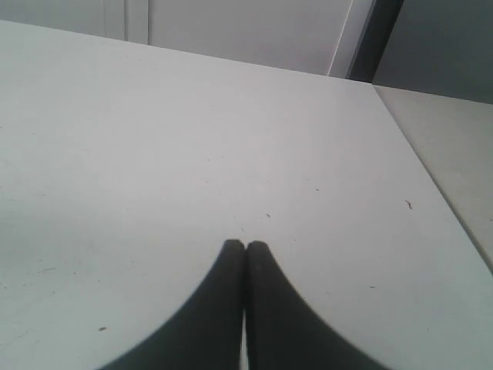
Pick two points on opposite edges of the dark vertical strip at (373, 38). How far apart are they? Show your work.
Physical size ≈ 6.9 cm
Opposite edges: (362, 34), (386, 43)
Size in the image = sqrt((386 - 362)^2 + (43 - 34)^2) = 26 px
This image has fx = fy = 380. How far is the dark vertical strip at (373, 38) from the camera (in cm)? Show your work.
Depth = focal length * physical size / size in the image = 380 * 6.9 / 26 = 100.8 cm
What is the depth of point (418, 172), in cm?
48.4
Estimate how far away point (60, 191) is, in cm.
35.0
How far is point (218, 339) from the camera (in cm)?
6.7
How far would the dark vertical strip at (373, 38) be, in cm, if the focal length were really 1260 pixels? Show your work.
Depth = focal length * physical size / size in the image = 1260 * 6.9 / 26 = 334.4 cm
